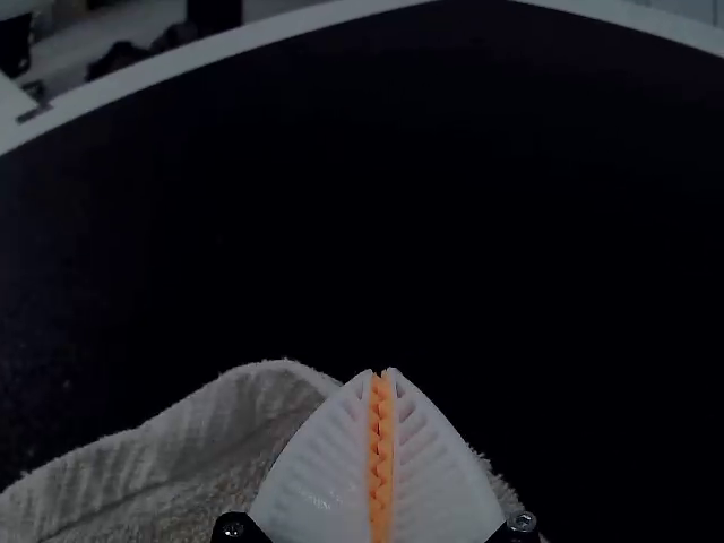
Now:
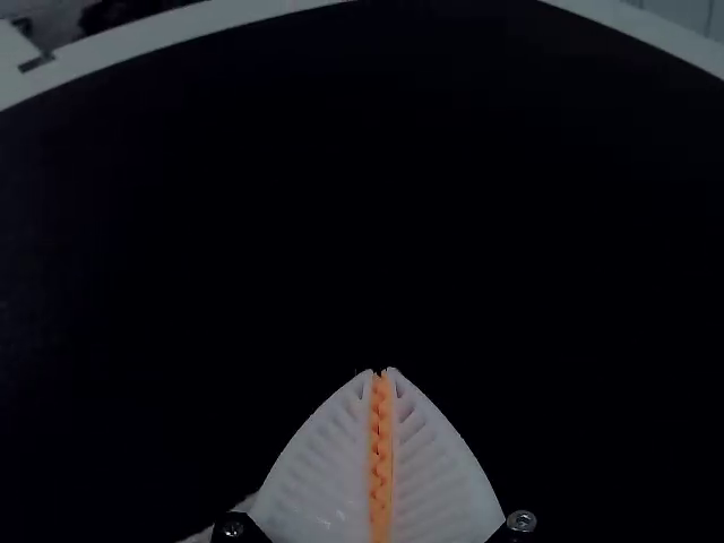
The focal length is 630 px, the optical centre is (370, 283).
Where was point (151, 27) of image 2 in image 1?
[142, 67]
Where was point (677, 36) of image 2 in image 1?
[672, 21]
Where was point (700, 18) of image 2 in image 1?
[706, 15]
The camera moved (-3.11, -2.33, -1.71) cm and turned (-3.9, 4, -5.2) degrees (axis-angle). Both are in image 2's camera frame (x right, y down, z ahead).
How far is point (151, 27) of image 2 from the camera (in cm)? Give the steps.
In image 1: (142, 67)
Lens distortion: too large to triangulate
Estimated depth: about 61.4 cm
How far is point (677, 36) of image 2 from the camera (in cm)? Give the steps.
In image 1: (672, 21)
Lens distortion: too large to triangulate
Estimated depth: about 70.9 cm
